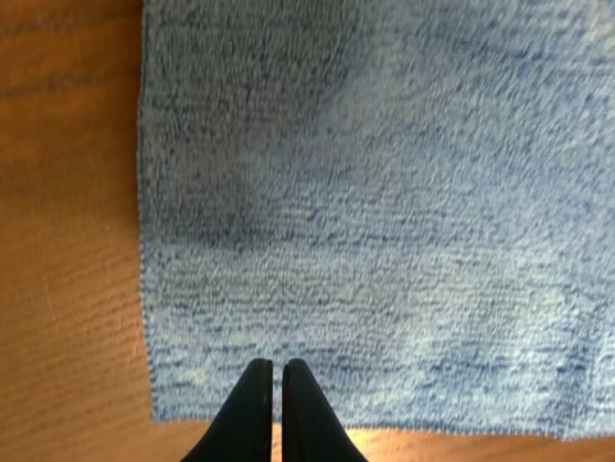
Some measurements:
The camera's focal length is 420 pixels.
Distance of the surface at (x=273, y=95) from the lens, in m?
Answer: approximately 0.116 meters
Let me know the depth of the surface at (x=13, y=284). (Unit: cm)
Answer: approximately 11.9 centimeters
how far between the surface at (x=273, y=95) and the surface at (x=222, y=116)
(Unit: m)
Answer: approximately 0.016 meters
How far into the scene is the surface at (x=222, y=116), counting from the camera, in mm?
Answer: approximately 113 millimeters
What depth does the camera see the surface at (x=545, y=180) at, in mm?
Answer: approximately 133 millimeters
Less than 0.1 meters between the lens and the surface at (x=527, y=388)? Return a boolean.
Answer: false
